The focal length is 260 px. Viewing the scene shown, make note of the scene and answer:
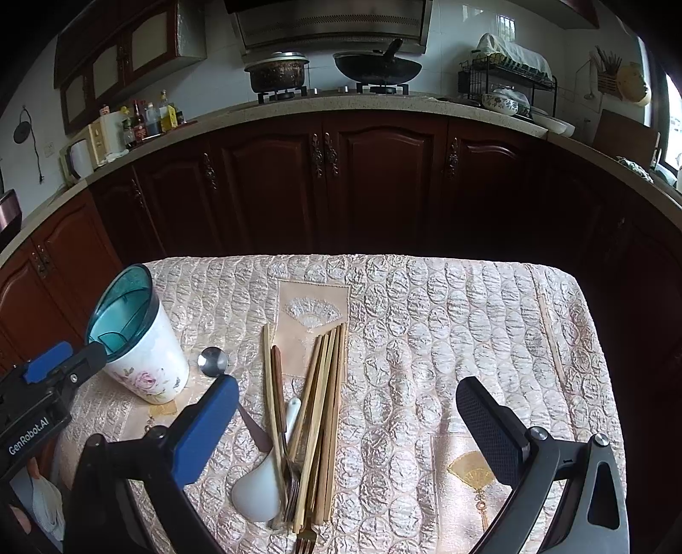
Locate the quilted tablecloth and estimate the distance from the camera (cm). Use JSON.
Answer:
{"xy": [426, 340], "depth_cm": 32.1}

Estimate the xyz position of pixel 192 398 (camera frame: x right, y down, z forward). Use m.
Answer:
(-0.193, 0.124, 0.274)

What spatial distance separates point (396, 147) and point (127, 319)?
32.81 inches

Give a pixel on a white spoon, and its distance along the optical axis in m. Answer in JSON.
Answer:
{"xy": [260, 486], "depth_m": 0.203}

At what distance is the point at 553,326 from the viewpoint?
29.3 cm

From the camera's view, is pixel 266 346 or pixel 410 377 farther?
pixel 266 346

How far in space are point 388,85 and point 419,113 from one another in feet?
1.00

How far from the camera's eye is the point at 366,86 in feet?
2.62

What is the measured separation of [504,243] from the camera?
927 millimetres

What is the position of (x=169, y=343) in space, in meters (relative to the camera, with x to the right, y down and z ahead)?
(-0.208, 0.051, 0.256)

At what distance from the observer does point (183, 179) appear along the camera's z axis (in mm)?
792

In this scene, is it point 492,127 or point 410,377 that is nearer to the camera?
point 410,377

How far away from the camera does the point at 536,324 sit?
302mm

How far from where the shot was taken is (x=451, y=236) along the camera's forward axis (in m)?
0.94

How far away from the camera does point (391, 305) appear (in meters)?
0.34

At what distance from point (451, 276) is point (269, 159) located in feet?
2.41

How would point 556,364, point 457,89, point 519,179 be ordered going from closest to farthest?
point 556,364 < point 519,179 < point 457,89

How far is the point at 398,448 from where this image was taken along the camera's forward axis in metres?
0.23

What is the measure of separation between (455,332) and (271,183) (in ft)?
2.60
